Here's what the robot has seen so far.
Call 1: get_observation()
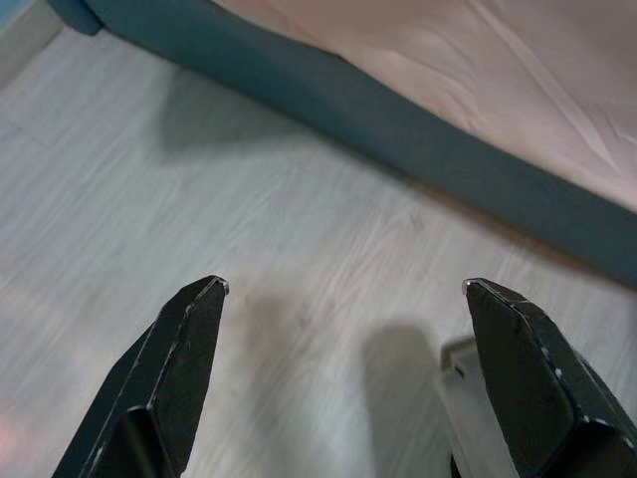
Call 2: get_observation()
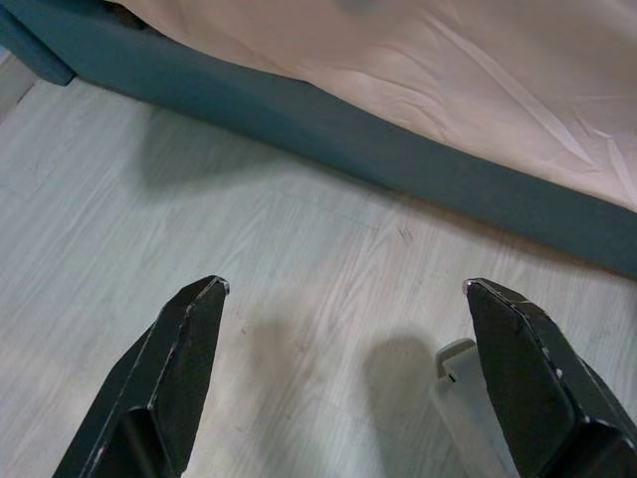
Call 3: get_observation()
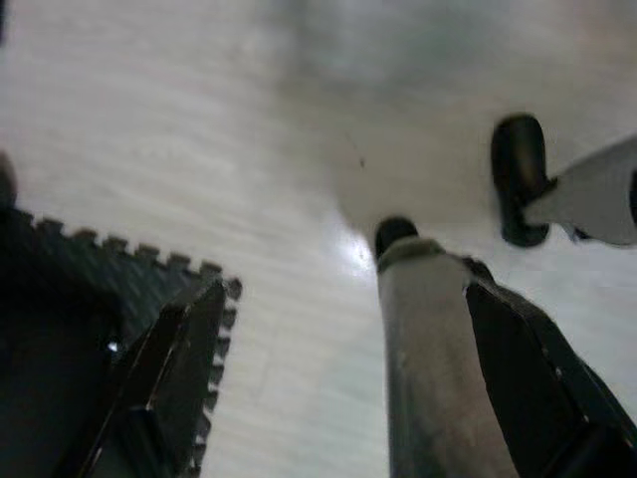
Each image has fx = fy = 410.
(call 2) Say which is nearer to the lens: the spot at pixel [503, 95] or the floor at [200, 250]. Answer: The spot at pixel [503, 95]
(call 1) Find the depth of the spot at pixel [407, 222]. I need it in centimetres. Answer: Around 60.6 cm
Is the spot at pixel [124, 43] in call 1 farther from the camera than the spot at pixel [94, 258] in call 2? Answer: Yes
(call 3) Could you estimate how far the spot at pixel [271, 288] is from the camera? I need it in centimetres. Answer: Around 59.7 cm
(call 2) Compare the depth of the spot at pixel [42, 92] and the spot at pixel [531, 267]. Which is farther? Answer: The spot at pixel [42, 92]
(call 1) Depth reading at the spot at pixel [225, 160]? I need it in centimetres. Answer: Around 69.6 cm
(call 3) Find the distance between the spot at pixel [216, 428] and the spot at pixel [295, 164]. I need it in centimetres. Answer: Around 42.4 cm
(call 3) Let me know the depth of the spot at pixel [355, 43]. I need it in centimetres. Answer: Around 54.2 cm
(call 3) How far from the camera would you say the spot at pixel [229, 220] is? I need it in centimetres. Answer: Around 58.4 cm
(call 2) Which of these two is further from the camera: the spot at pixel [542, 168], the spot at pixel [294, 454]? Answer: The spot at pixel [294, 454]
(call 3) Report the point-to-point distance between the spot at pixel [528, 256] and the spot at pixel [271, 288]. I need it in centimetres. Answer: Around 37.4 cm
